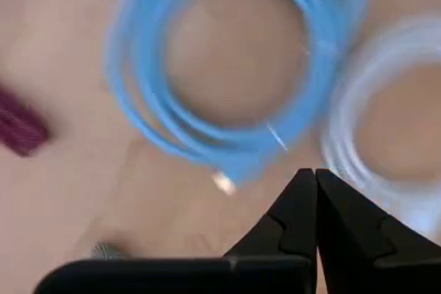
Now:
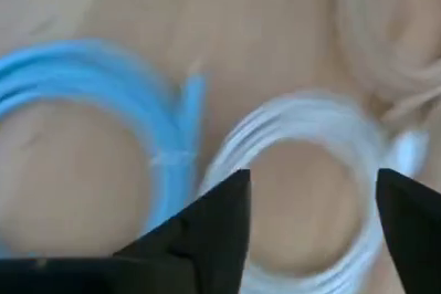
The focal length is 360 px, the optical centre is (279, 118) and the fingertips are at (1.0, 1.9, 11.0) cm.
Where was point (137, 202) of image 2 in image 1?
[286, 82]
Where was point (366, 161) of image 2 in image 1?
out of view
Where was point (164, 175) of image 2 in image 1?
[317, 61]
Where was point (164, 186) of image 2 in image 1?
[314, 73]
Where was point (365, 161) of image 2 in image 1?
out of view
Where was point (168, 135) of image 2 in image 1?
[328, 27]
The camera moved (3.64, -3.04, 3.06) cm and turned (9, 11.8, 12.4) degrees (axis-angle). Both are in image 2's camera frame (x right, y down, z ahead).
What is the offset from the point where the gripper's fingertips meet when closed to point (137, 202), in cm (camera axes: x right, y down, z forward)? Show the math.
In image 1: (286, 82)
Lens distortion: small
Without the rotation = (286, 82) rotated by (-9, -11.8, -12.4) degrees = (210, 146)
Shift in x = 210 − 137 = 73 px
Pixels from centre = 210 − 279 = -69 px
Depth = (focal length × move right − pixels from centre × move ahead) ÷ shift = (360 × 3.64 − (-69) × 3.06) ÷ 73 = (1310.4 − (-211.14)) ÷ 73 = 1521.54 ÷ 73 = 20.8 cm
Right of the camera = (x − centre x) × depth ÷ focal length = (137 − 279) × 20.8 ÷ 360 = -8.2 cm
Down from the camera = (y − centre y) × depth ÷ focal length = (202 − 118) × 20.8 ÷ 360 = 4.9 cm
From the fingertips = (right, down, depth) − fingertips = (-8.2, 4.9, 20.8) − (1.0, 1.9, 11.0) = (-9.2, 3.0, 9.8) cm
Is that point where the fingertips would close? no
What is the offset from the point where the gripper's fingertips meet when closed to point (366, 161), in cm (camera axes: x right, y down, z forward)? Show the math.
In image 1: out of view, so can't triangulate
Depth ≈ 24.6 cm
Right of the camera = (x − centre x) × depth ÷ focal length = (366 − 279) × 24.6 ÷ 360 = 5.9 cm
Down from the camera = (y − centre y) × depth ÷ focal length = (161 − 118) × 24.6 ÷ 360 = 2.9 cm
From the fingertips = (right, down, depth) − fingertips = (5.9, 2.9, 24.6) − (1.0, 1.9, 11.0) = (4.9, 1.0, 13.6) cm
Is that point where the fingertips would close? no
